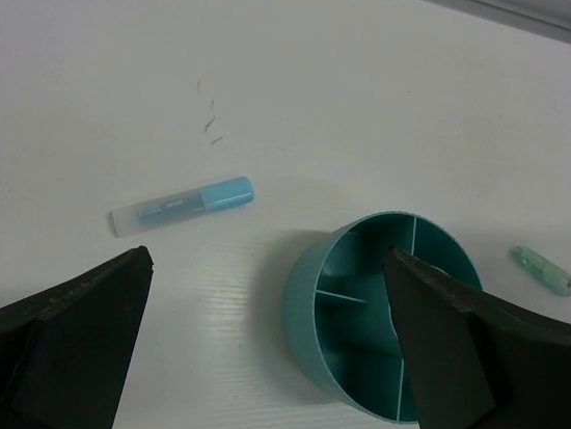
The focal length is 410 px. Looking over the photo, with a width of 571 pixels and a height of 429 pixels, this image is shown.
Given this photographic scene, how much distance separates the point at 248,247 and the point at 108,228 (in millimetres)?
117

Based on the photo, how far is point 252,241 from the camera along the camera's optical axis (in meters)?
0.364

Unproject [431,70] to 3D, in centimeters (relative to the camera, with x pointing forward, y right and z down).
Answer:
(48.3, 17.5, -17.3)

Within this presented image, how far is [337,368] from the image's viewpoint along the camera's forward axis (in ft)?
1.136

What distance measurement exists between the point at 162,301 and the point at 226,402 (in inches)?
3.77

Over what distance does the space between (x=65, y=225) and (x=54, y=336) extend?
0.261m

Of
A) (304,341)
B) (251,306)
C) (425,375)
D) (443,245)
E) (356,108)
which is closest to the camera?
(425,375)

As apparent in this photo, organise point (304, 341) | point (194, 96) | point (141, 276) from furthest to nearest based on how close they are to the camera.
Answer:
1. point (194, 96)
2. point (304, 341)
3. point (141, 276)

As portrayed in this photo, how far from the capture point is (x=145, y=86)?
1.195ft

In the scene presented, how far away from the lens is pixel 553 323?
0.079m

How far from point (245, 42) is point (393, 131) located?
18.3 centimetres

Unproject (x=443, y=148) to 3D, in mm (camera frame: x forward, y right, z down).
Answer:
(462, 180, -76)

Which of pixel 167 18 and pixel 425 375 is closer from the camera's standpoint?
pixel 425 375

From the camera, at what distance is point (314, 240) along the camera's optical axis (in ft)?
1.258

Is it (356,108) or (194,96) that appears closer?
(194,96)

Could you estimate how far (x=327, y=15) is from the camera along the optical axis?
1.480 feet

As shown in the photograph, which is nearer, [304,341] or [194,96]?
[304,341]

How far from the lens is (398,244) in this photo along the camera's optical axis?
32.6 cm

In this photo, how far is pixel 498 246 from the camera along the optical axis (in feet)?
1.492

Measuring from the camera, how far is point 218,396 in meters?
0.326

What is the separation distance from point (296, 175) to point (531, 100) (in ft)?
1.177

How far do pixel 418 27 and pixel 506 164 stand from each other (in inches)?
7.79

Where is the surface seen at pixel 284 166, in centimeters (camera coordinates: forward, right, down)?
(39.1, -0.1, -4.6)
